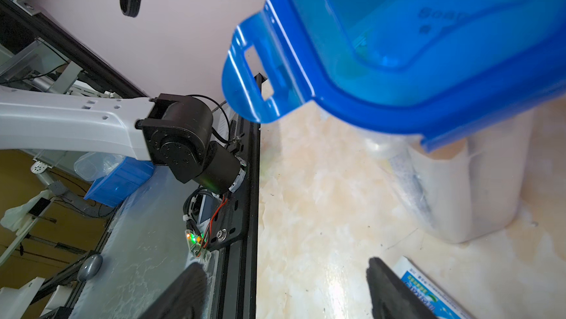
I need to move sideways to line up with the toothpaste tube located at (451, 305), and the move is 101 mm right.
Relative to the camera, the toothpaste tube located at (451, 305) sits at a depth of 134 mm.
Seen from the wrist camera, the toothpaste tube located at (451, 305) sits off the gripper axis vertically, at 53 mm down.
